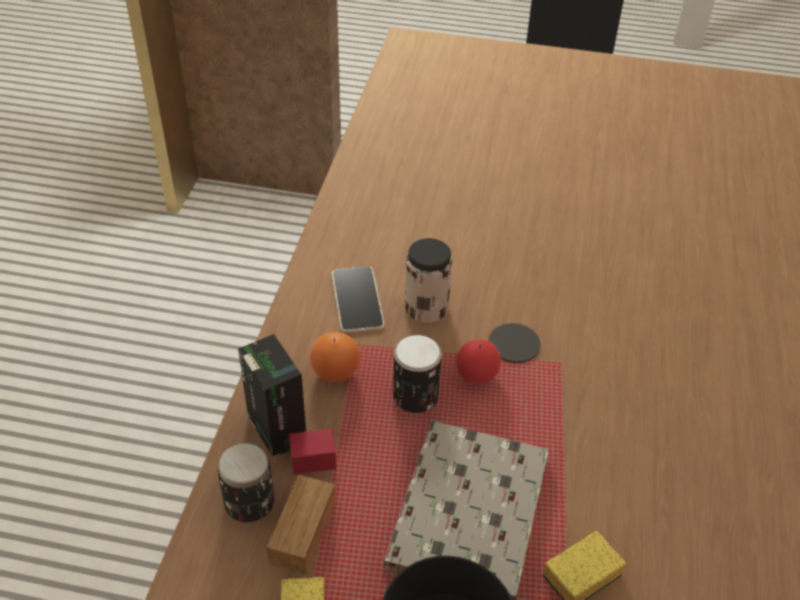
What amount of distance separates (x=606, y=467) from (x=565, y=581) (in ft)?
0.761

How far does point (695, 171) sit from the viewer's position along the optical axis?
198.1 cm

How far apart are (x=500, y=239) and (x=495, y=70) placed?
1.975 feet

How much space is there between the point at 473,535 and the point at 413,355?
0.941 feet

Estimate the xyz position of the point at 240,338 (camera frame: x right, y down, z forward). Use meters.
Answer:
(-0.476, 0.115, 2.841)

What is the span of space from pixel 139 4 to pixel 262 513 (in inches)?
72.30

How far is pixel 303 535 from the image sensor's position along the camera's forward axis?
1306mm

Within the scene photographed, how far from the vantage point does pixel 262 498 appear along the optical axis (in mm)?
1340

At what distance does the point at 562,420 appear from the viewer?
1.513m

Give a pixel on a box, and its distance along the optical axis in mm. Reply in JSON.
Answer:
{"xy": [272, 393], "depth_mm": 1348}

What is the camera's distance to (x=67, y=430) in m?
2.589

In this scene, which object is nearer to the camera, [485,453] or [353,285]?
[485,453]

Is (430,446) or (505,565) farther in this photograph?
(430,446)

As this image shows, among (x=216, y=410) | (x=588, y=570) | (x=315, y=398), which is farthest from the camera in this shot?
(x=216, y=410)

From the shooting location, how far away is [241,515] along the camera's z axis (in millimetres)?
1352

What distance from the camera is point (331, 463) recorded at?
142.5 cm

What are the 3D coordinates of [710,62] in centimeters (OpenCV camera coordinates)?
(130.6, -99.9, 400.3)

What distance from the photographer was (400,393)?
149.3 centimetres
